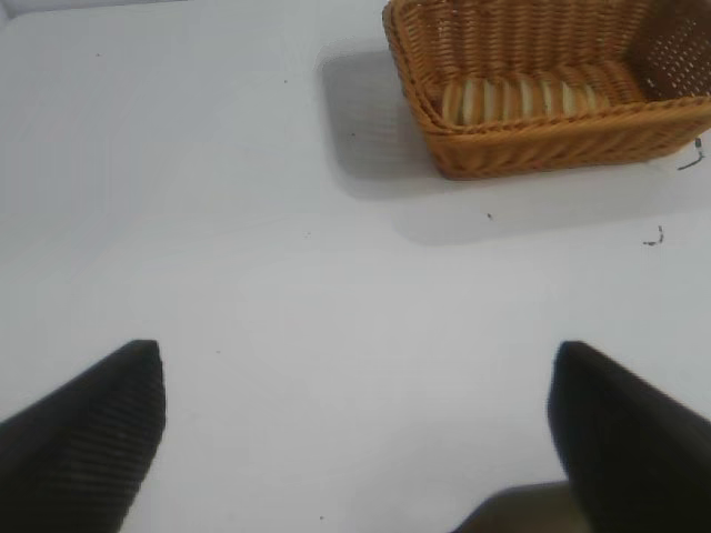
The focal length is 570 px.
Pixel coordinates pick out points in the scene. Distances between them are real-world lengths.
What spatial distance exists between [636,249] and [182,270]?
0.320m

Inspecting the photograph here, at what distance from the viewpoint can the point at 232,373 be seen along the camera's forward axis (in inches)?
14.02

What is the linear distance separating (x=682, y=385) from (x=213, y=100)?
0.421 metres

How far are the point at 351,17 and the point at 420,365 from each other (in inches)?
15.21

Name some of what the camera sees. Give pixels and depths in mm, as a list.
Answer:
- basket (554, 143): 398 mm
- long bread (522, 98): 494 mm

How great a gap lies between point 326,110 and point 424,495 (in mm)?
326

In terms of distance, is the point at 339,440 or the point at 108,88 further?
the point at 108,88

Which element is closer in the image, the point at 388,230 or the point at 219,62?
the point at 388,230

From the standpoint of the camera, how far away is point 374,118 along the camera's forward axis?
495 millimetres

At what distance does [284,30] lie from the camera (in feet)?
1.874

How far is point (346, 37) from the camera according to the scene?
0.563 meters

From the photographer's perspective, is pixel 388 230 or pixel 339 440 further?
pixel 388 230

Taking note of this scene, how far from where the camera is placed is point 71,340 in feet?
1.223

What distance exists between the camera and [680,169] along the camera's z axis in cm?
45.4

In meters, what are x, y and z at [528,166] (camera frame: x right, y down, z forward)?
(0.125, -0.065, 0.435)

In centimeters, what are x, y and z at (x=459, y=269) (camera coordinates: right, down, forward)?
(6.7, 1.2, 39.9)

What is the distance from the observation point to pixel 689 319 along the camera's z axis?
376 mm

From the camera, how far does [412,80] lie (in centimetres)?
40.5
